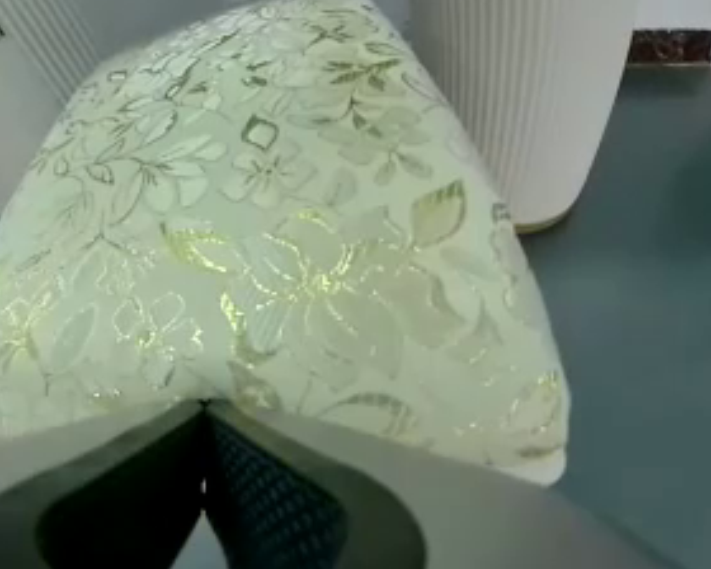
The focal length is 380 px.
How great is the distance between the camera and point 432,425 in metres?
0.12

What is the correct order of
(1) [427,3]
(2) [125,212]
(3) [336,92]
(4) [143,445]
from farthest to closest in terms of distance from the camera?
(1) [427,3]
(3) [336,92]
(2) [125,212]
(4) [143,445]

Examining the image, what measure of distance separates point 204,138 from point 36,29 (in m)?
0.35

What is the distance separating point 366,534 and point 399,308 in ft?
0.25

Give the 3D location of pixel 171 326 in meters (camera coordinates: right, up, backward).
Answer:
(-0.060, -0.016, -0.120)

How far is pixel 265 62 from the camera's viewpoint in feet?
0.61

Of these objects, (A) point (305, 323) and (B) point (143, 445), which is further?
(A) point (305, 323)

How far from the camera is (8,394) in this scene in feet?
0.36

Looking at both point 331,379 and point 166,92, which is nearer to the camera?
point 331,379

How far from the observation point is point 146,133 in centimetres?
16.2

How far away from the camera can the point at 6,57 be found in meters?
0.25

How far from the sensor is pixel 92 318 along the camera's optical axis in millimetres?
119

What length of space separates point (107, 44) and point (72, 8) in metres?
0.07

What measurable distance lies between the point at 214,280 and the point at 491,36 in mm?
404

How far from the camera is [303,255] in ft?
0.43

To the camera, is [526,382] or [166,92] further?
[166,92]

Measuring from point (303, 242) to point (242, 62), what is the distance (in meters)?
0.13

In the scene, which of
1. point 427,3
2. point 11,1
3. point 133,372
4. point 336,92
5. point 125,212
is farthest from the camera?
point 427,3

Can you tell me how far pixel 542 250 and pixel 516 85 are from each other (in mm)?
287

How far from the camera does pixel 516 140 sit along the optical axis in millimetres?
473

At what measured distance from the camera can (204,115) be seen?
0.16 meters

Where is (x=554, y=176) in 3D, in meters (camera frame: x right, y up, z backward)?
(0.280, 0.136, -0.530)

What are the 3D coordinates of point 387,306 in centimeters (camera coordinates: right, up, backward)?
(1.0, -0.7, -12.8)
